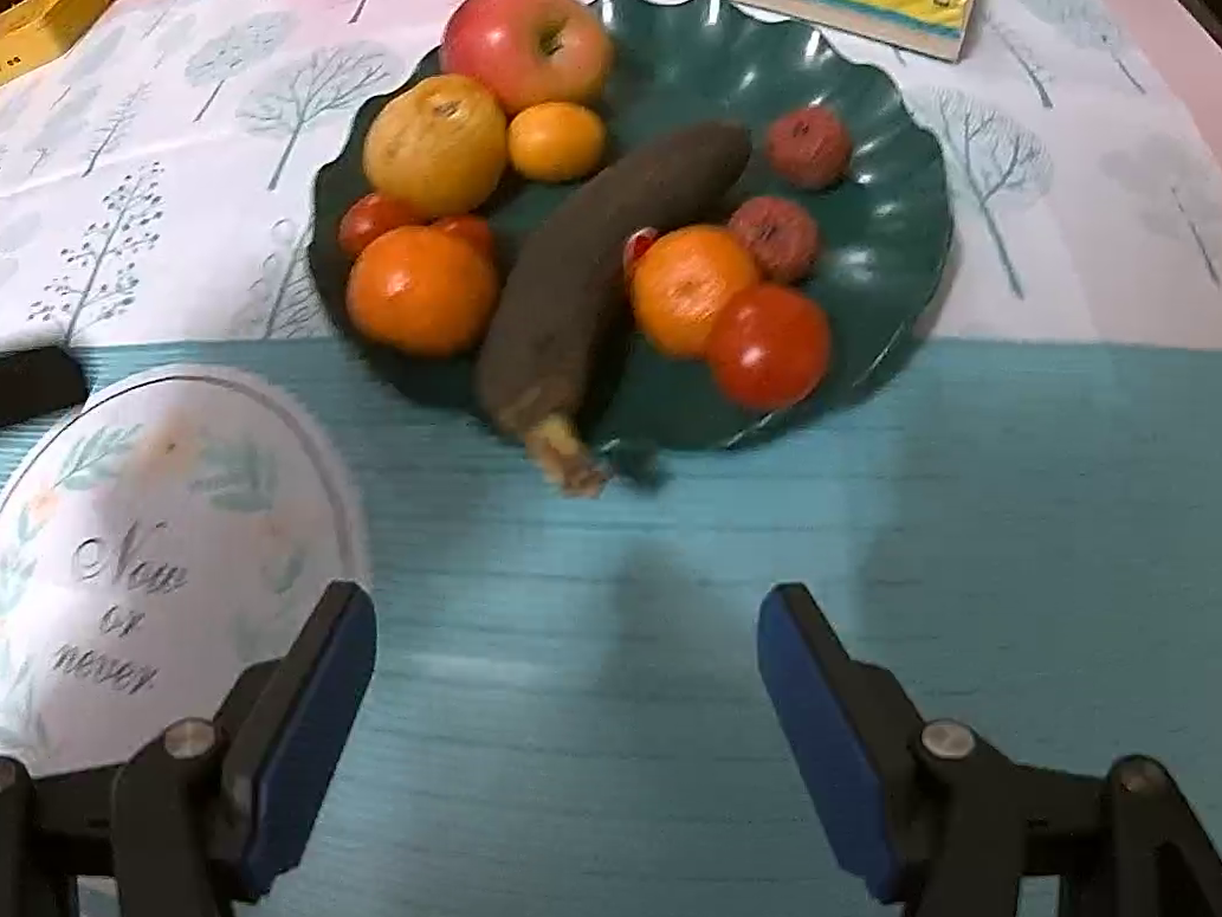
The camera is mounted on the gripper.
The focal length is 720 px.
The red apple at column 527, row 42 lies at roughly 255 mm from the camera.
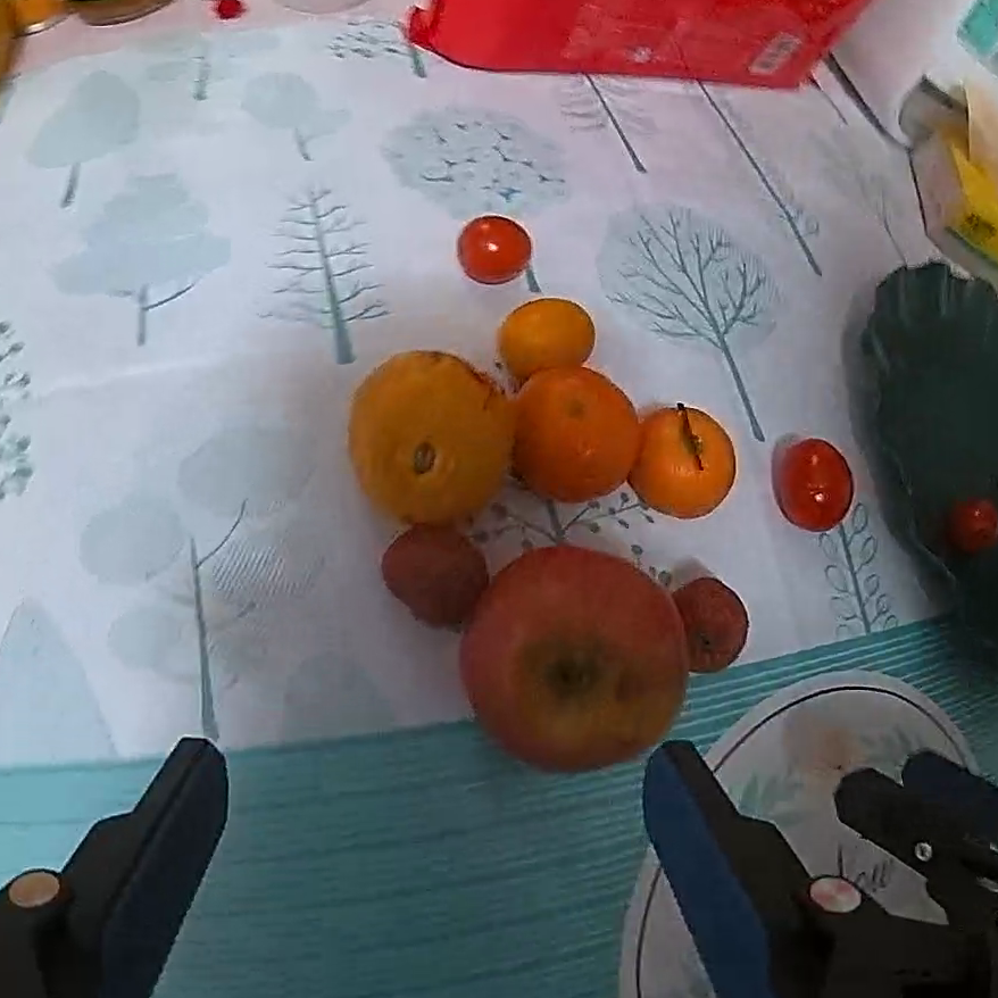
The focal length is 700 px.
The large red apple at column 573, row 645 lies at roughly 176 mm from the camera.
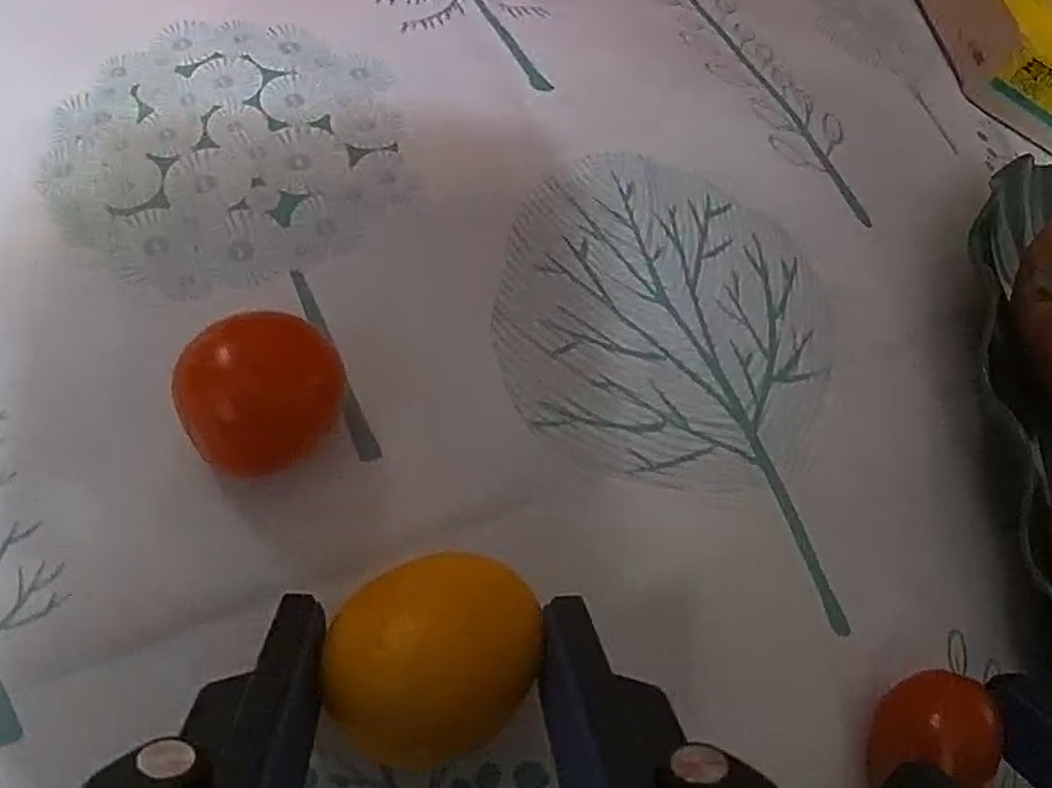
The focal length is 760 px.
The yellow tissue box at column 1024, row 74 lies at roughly 219 mm from the camera.
